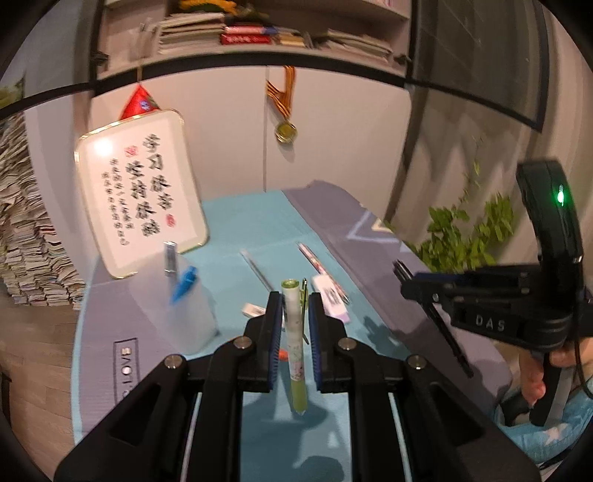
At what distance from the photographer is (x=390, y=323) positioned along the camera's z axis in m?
0.272

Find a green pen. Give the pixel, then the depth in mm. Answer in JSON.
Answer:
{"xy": [295, 345], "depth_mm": 124}

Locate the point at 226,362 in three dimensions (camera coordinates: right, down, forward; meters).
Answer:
(-0.024, 0.041, 0.067)

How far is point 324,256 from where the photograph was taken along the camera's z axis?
1.210 feet

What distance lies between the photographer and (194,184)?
337 millimetres

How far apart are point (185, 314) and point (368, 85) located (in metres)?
0.775

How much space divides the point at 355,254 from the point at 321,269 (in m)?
0.078

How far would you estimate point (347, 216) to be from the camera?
1.536 ft

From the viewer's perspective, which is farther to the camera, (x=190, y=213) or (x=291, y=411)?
(x=190, y=213)

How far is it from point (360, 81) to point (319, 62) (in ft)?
0.464

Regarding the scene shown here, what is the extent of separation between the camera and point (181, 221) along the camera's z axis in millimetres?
334

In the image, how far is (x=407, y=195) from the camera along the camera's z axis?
3.003 ft

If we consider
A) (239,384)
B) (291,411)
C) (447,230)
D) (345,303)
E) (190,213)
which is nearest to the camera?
(239,384)

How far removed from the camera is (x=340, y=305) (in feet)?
0.913

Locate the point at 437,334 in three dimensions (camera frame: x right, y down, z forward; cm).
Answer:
(19.3, 12.8, 25.2)

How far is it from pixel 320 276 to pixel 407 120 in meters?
0.753

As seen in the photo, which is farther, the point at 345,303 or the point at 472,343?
the point at 345,303

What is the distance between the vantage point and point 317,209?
18.88 inches
